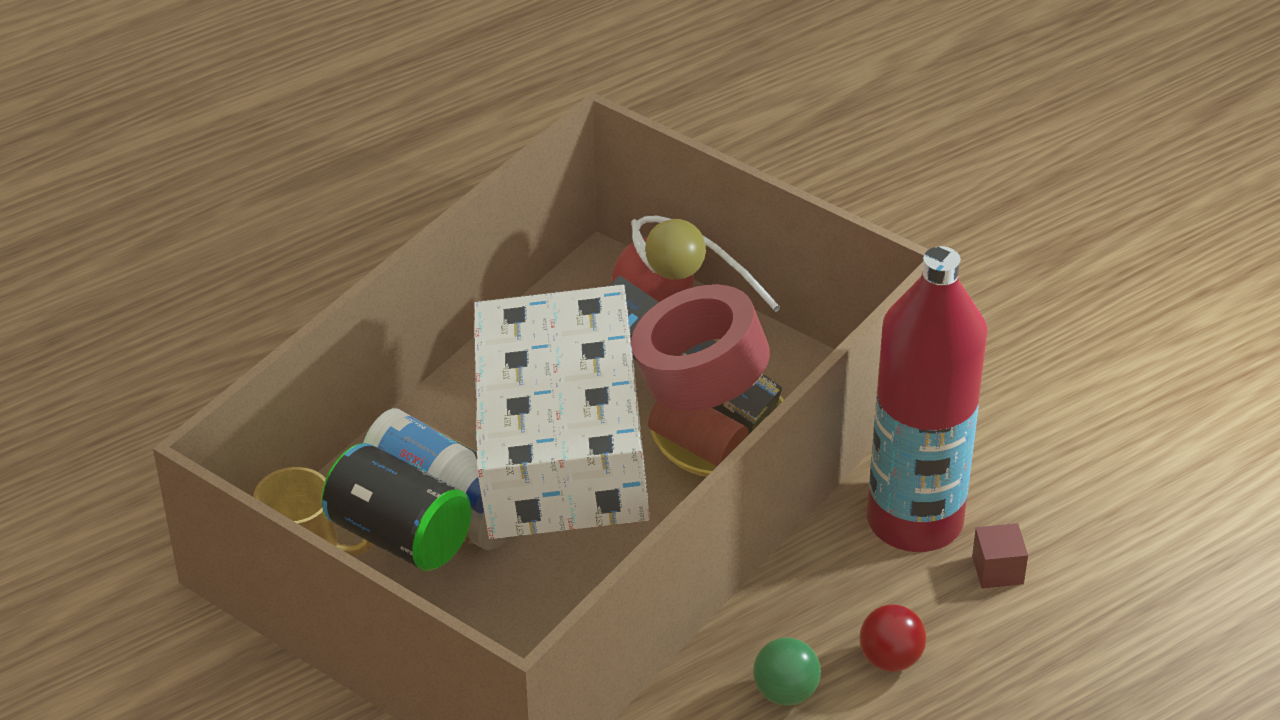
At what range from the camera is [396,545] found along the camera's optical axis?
7.020 ft

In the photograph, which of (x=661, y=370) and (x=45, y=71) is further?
(x=45, y=71)

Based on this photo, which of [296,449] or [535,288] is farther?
[535,288]

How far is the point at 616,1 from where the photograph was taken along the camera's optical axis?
2.889 m

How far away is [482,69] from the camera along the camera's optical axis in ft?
9.190

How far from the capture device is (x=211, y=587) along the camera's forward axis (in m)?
2.237

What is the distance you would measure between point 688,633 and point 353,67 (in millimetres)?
884

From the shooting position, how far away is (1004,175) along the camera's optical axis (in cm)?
266.8

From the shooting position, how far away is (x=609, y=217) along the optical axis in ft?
8.457

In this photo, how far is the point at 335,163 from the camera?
2687 mm

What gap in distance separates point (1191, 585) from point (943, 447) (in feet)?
0.867

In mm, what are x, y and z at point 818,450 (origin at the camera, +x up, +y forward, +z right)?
(-80, 2278, 158)

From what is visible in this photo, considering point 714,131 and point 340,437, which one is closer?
point 340,437

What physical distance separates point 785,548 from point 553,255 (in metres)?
0.431

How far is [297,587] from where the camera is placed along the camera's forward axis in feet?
7.006

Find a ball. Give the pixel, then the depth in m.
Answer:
(786, 671), 2.132 m

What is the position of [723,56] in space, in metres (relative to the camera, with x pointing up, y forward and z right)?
(0.332, 2.816, 0.091)

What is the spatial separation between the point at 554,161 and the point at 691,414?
0.315 m
